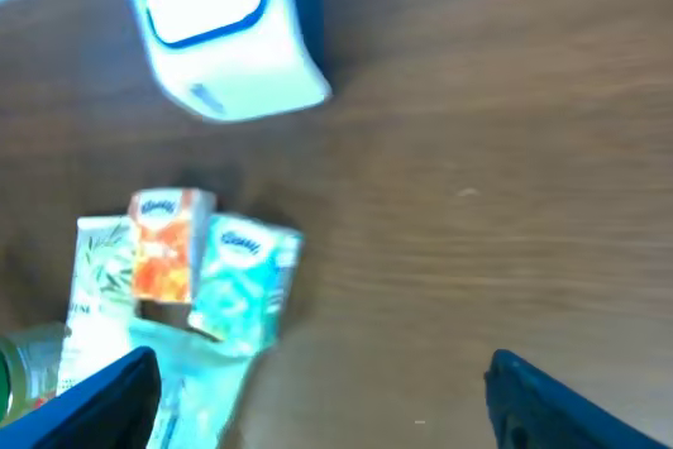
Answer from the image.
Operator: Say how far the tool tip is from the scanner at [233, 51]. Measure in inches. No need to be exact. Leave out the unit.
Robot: 7
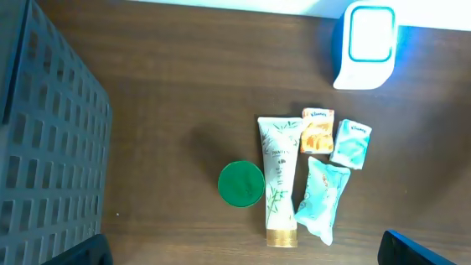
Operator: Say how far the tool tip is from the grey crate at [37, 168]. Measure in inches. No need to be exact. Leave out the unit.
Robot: 10
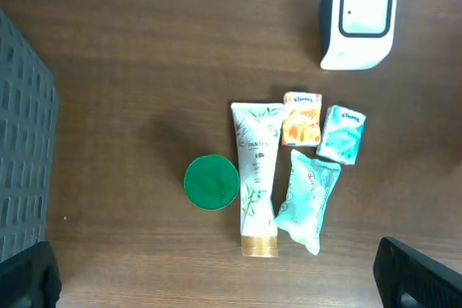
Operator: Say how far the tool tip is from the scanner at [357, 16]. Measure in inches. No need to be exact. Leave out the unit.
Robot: 17
